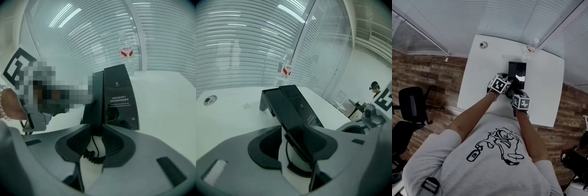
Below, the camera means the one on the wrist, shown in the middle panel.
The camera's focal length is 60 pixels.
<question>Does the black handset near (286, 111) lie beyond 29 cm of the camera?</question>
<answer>nope</answer>
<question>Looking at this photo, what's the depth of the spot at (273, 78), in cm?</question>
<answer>37.9 cm</answer>
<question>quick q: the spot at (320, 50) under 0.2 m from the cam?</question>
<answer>nope</answer>
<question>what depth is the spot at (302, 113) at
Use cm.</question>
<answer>14.8 cm</answer>
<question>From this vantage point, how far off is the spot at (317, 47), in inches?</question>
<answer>16.5 in</answer>
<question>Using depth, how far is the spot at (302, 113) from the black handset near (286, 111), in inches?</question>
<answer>1.9 in</answer>
